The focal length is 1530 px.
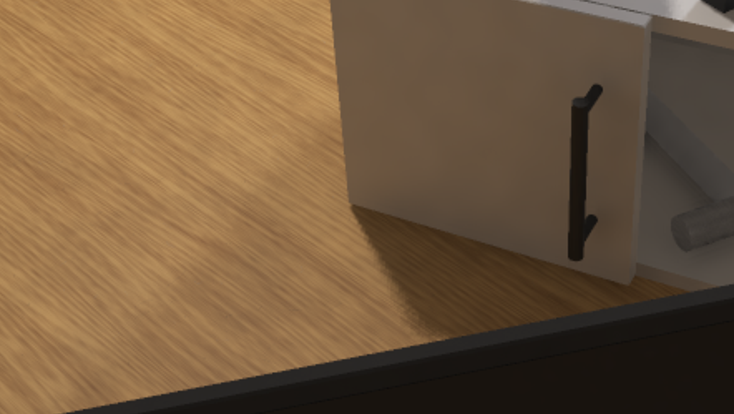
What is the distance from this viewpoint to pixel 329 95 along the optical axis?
129.0 centimetres

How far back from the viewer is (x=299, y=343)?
3.504 ft

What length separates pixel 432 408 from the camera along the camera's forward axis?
19.24 inches

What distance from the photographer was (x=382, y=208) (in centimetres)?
116.1

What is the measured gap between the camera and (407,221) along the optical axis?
45.64 inches

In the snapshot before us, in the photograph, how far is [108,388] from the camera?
1047mm

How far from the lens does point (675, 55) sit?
4.198 feet
